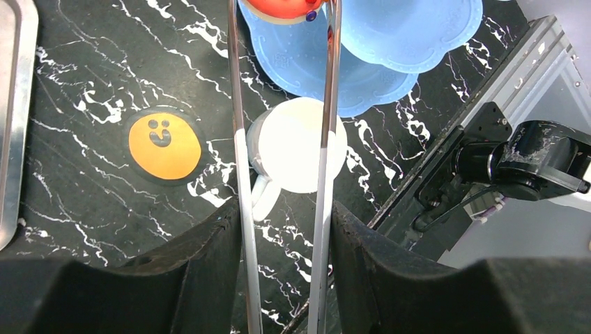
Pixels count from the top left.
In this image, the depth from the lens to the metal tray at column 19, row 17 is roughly 26.9 cm.
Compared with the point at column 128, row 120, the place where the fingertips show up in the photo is lower.
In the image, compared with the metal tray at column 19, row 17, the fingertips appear lower.
